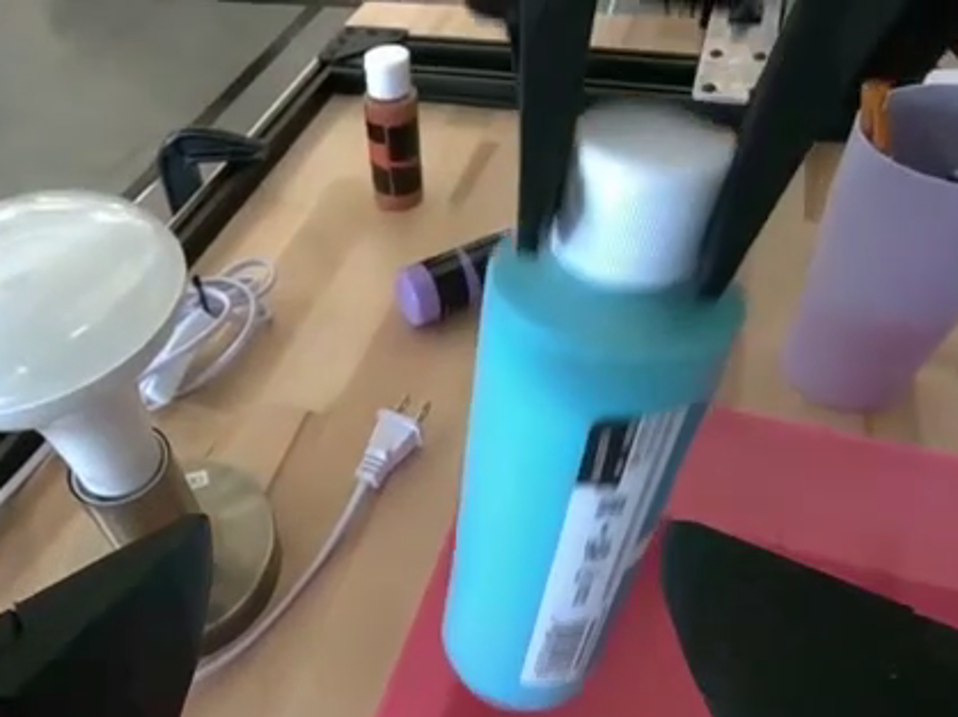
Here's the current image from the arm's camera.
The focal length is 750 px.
Query: From this photo, how wide is the bottle at x=601, y=344?
Result: Around 0.043 meters.
